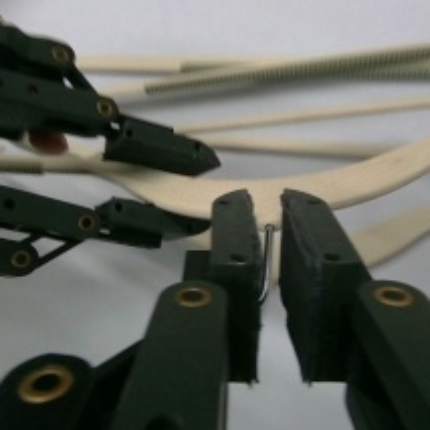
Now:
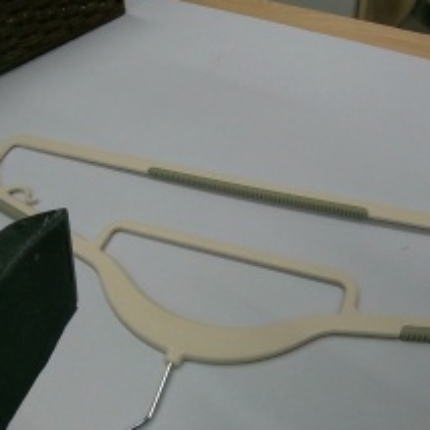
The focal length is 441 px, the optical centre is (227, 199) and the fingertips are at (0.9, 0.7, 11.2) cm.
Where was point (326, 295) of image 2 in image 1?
[427, 183]
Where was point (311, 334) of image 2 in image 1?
[421, 231]
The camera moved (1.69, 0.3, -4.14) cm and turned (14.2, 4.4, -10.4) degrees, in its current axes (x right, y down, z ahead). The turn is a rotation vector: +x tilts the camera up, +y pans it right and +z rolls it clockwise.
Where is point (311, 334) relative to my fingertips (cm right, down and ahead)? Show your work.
Match in image 1: (421, 231)
Lens distortion: small
Corrected for the turn = (421, 231) rotated by (-14.2, -4.4, 10.4) degrees = (373, 375)
Shift in x = 373 − 311 = 62 px
Pixels from centre = 373 − 227 = 146 px
Depth = (focal length × move right − pixels from centre × move ahead) / shift = (441 × 1.69 − 146 × (-4.14)) / 62 = (745.29 − (-604.44)) / 62 = 1349.73 / 62 = 21.8 cm
Right of the camera = (x − centre x) × depth / focal length = (311 − 227) × 21.8 / 441 = 4.2 cm
Down from the camera = (y − centre y) × depth / focal length = (334 − 199) × 21.8 / 441 = 6.7 cm
From the fingertips = (right, down, depth) − fingertips = (4.2, 6.7, 21.8) − (0.9, 0.7, 11.2) = (3.3, 6.0, 10.6) cm
Between the fingers? no
